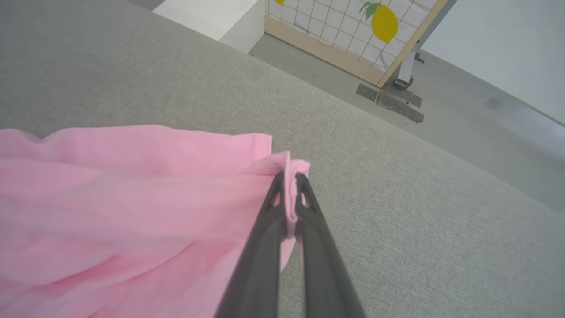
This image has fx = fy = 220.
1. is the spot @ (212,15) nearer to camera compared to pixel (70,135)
No
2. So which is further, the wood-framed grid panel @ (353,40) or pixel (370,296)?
wood-framed grid panel @ (353,40)
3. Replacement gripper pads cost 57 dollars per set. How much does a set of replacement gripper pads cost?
A set of replacement gripper pads costs 57 dollars.
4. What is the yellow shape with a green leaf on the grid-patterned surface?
It looks like a picture of a lemon.
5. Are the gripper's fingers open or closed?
Closed, pinching the fabric
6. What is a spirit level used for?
A spirit level is used to check whether a surface is perfectly horizontal or vertical.
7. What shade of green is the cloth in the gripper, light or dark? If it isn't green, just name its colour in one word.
Pink
